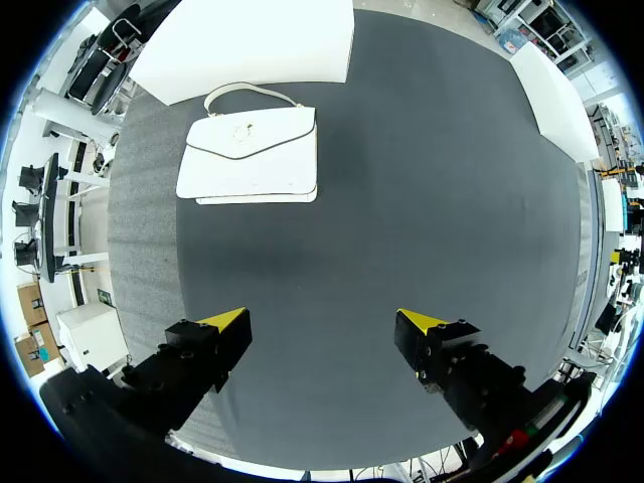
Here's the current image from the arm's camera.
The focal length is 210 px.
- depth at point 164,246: 0.32m
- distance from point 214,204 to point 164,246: 0.14m
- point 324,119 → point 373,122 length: 0.08m
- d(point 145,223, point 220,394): 0.39m
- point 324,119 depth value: 0.31m
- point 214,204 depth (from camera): 0.32m
